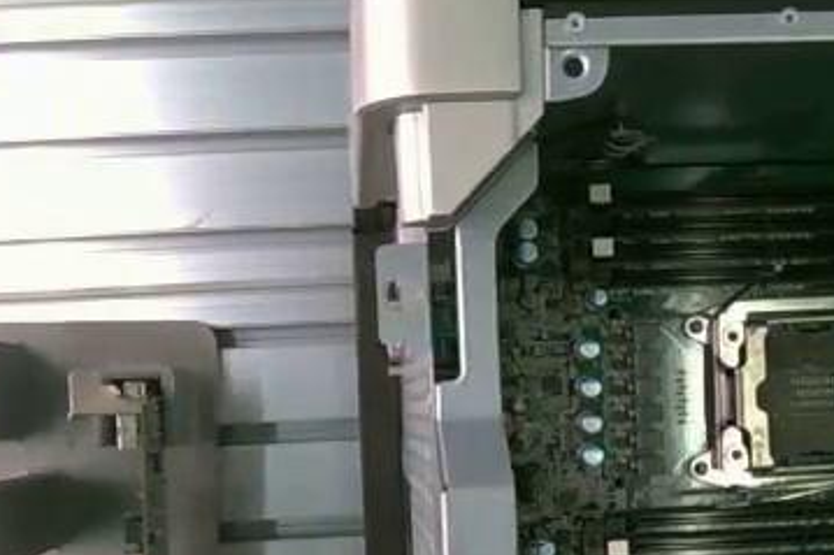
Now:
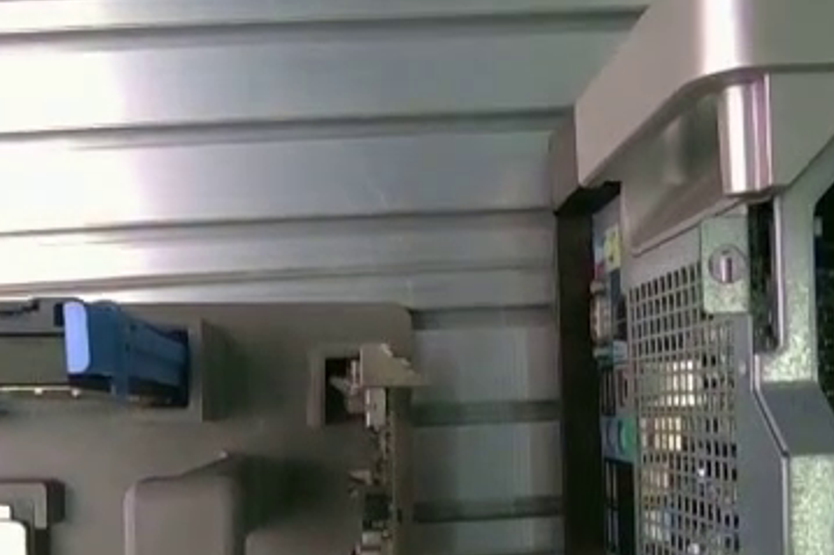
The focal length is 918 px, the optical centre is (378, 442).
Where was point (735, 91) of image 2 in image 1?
[405, 120]
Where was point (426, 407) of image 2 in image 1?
[231, 426]
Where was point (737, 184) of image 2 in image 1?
[412, 213]
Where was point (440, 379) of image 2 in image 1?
[247, 398]
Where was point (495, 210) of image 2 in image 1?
[303, 227]
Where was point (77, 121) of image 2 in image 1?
out of view
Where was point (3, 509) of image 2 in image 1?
out of view
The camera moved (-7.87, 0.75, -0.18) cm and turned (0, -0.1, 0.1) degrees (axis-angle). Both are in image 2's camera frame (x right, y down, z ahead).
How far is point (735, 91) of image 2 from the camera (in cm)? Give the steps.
In image 1: (405, 120)
Lens distortion: small
Corrected for the turn = (405, 120) rotated by (0, 0.1, -0.1) degrees = (406, 120)
Shift in x = 406 - 735 = -329 px
Pixels from centre = 406 - 378 = 28 px
Depth = (focal length * move right - pixels from centre * move ahead) / shift = (918 * (-7.87) - 28 * (-0.18)) / (-329) = (-7224.66 - (-5.04)) / (-329) = -7219.62 / (-329) = 21.9 cm
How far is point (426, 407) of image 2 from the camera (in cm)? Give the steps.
In image 1: (231, 426)
Lens distortion: small
Corrected for the turn = (231, 426) rotated by (0, 0.1, -0.1) degrees = (233, 426)
Shift in x = 233 - 426 = -193 px
Pixels from centre = 233 - 378 = -145 px
Depth = (focal length * move right - pixels from centre * move ahead) / shift = (918 * (-7.87) - (-145) * (-0.18)) / (-193) = (-7224.66 - 26.1) / (-193) = -7250.76 / (-193) = 37.6 cm
